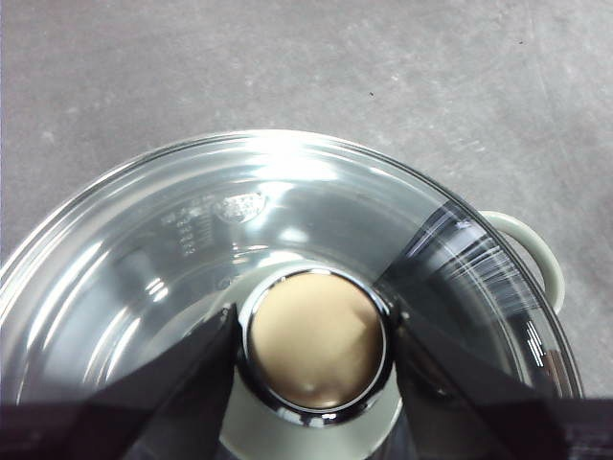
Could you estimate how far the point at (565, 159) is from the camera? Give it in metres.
It's roughly 0.443 m from the lens.

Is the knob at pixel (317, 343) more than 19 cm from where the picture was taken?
No.

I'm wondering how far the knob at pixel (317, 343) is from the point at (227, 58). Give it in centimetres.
About 38.5 cm.

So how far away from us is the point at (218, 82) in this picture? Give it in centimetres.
That's 41.8 cm.

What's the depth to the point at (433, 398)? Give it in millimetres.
Roughly 94 mm.

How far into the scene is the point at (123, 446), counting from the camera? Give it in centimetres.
Depth: 6.6 cm.

